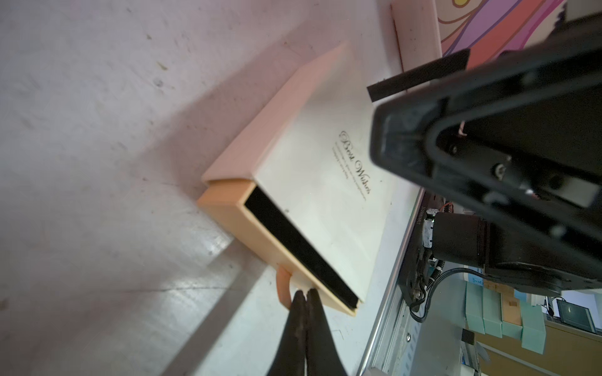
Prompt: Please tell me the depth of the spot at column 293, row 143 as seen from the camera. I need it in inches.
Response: Depth: 3 in.

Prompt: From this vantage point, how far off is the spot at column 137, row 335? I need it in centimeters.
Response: Close to 7 cm.

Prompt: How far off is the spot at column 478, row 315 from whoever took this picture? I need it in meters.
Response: Depth: 0.55 m.

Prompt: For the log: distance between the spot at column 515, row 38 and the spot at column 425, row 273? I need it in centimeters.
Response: I'd say 40 cm.

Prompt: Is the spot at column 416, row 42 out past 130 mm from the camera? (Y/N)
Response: Y.

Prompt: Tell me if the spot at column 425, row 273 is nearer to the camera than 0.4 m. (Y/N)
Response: Y.

